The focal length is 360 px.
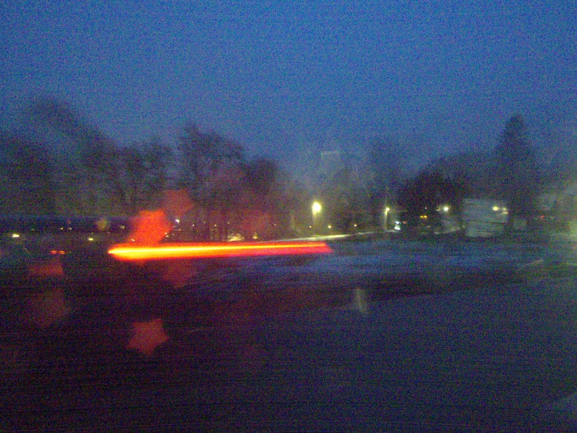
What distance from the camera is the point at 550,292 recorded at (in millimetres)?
6992

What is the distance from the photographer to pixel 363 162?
137ft

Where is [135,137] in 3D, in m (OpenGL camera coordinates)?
(-22.54, 11.28, -54.44)

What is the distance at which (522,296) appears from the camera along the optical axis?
266 inches

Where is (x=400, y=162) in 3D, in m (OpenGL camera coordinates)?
(13.76, 6.33, -42.70)

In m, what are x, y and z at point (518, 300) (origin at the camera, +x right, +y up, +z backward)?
(4.31, -1.52, -6.38)

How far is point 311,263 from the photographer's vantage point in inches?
119

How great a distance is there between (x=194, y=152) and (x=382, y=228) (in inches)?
1264

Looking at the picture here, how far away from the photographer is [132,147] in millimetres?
54612

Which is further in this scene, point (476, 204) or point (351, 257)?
point (476, 204)

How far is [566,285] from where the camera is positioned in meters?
7.66

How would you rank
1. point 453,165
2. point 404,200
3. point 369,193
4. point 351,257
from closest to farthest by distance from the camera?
point 351,257 < point 369,193 < point 404,200 < point 453,165

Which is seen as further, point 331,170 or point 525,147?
point 525,147

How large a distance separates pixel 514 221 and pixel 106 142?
2906 inches

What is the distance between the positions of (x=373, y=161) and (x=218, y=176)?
3032 centimetres

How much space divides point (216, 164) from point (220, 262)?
200 feet

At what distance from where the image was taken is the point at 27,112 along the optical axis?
5571 centimetres

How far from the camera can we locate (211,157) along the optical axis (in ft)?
202

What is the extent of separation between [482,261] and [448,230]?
1535 inches

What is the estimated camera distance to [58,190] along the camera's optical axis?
38.0m

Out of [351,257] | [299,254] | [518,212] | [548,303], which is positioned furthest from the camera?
[518,212]

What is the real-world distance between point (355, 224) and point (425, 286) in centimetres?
3609

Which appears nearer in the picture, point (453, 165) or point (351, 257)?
point (351, 257)
